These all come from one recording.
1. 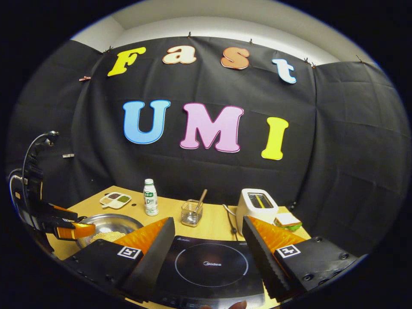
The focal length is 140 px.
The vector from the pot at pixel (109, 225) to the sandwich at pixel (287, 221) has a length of 73.0 cm.
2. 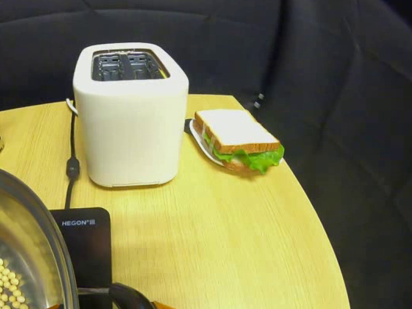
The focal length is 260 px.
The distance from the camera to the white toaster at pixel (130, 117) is 24.5 cm.
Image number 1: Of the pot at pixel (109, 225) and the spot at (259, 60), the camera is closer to the pot at pixel (109, 225).
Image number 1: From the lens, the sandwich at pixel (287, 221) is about 46.1 cm away.
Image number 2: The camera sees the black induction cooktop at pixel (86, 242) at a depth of 19.9 cm.
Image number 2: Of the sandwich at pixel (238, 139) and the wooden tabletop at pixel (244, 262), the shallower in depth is the wooden tabletop.
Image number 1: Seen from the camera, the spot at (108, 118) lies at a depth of 75.6 cm.
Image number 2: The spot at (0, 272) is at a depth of 12.3 cm.
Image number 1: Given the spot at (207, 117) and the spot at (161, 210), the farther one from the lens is the spot at (207, 117).
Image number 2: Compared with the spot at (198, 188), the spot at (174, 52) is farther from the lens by 31.2 cm.
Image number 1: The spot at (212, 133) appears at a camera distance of 82.2 cm.
